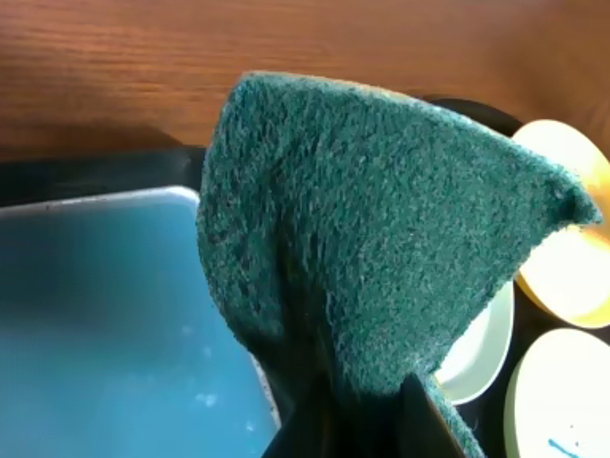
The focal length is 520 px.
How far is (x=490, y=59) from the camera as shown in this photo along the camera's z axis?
511 mm

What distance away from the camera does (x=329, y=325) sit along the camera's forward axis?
90 mm

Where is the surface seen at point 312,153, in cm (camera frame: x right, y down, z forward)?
(0.2, -1.3, 9.1)

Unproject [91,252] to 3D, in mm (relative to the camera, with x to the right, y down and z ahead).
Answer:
(-96, 10, 248)

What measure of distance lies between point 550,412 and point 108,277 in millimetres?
303

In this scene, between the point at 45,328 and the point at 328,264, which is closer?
the point at 328,264

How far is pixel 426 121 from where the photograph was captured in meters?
0.09

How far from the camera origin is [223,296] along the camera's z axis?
10.2 centimetres

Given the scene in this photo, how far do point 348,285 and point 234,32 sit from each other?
29.3 centimetres

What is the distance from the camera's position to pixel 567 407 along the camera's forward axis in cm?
36.3

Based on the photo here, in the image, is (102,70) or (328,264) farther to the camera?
(102,70)

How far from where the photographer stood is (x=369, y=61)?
1.336 feet

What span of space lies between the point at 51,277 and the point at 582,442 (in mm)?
356

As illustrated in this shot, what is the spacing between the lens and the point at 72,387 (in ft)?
0.74

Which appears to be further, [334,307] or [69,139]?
[69,139]

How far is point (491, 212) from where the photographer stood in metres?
0.09

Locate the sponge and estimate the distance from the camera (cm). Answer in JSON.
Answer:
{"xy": [361, 231], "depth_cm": 9.0}

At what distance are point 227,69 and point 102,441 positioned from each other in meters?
0.22
